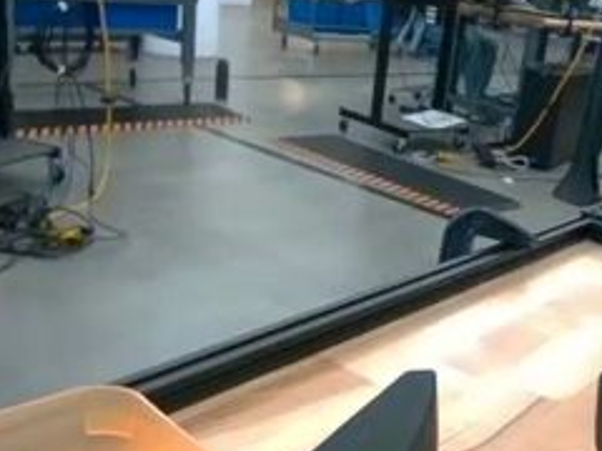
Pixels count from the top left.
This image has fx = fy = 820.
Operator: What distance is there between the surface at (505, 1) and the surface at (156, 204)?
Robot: Approx. 2.54 m.
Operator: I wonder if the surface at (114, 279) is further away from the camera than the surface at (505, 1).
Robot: No.
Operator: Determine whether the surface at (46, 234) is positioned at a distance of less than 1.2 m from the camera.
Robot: No.
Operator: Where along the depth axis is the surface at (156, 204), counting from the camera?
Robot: Approx. 3.42 m.
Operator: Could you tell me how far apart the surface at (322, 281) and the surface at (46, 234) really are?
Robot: Approx. 0.95 m.
